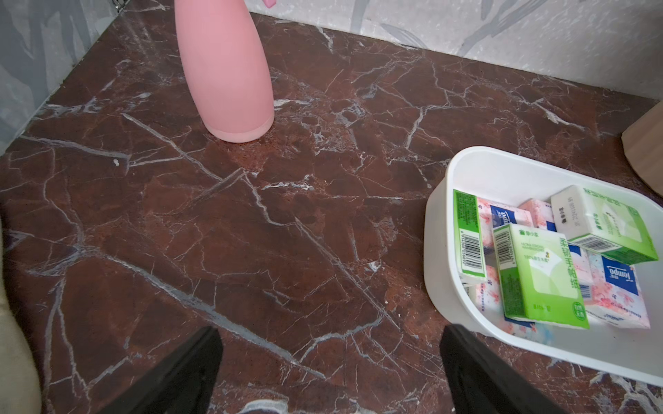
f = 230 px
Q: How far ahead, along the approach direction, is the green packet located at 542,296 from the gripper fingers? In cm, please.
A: Looks like 7.0 cm.
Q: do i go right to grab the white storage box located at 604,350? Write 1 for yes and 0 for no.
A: 1
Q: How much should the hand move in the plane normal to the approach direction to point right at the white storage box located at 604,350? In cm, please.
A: Go 26.8 cm to the right and 13.2 cm down.
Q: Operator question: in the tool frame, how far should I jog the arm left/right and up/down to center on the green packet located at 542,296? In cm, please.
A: In the tool frame, pointing the fingers straight at the green packet located at 542,296 calls for a shift of 16.6 cm to the right and 5.4 cm down.
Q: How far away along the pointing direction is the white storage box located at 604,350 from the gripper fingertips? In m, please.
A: Around 0.080 m forward.
